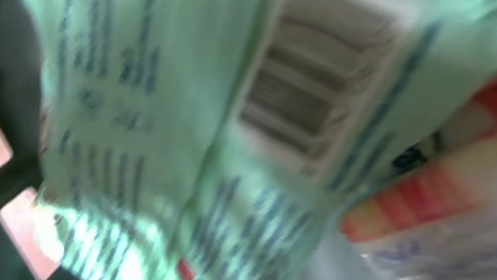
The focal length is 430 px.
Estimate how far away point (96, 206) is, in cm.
9.2
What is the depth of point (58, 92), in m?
0.077
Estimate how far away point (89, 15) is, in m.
0.066
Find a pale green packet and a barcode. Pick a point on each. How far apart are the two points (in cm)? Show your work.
Pale green packet: pixel (281, 8), depth ≈ 5.5 cm
Barcode: pixel (319, 70), depth ≈ 5.7 cm
Gap in the image plane ≈ 1.0 cm
Depth gap = 5.7 - 5.5 = 0.2 cm
Distance = √(gap in the image plane² + depth gap²) = √(1.0² + 0.2²) = 1.0 cm
